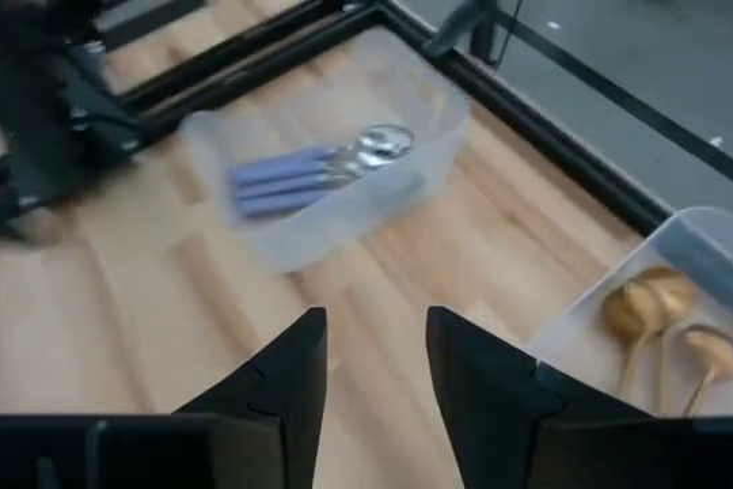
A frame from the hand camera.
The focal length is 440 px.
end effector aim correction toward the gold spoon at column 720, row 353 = 23.6 cm to the right, 11.0 cm down
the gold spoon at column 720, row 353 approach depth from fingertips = 14.8 cm
